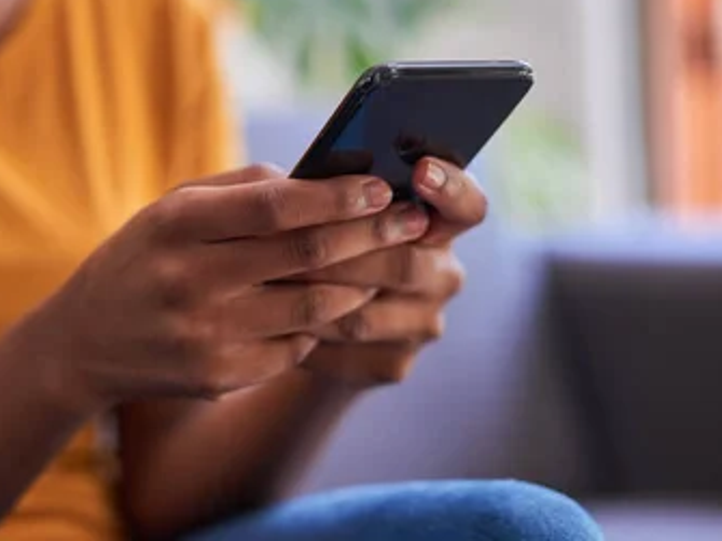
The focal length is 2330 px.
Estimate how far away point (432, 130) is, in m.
0.93
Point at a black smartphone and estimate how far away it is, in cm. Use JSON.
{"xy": [414, 119], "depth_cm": 91.7}
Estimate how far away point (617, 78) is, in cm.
262.3
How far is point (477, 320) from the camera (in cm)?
154.1
